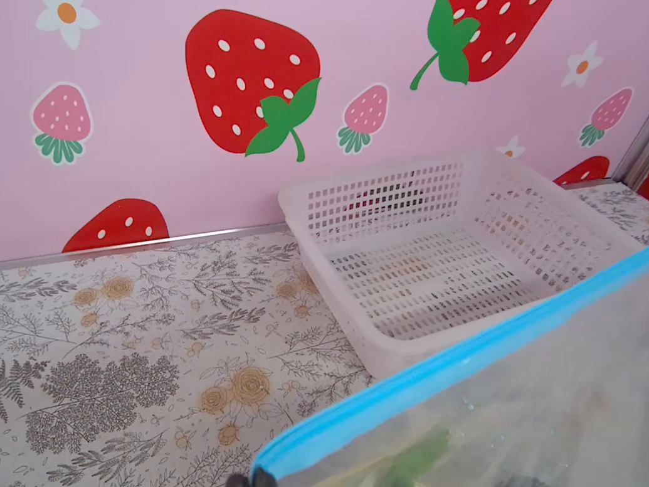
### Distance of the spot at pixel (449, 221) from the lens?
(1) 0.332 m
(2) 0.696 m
2

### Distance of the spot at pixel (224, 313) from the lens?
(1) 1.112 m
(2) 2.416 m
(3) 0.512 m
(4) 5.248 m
3

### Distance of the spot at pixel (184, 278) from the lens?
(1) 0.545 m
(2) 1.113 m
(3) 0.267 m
1

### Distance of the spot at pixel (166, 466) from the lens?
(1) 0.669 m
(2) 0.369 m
2

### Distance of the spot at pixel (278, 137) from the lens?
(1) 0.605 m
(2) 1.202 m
1

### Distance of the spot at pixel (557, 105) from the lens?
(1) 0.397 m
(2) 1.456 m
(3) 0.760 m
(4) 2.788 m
3

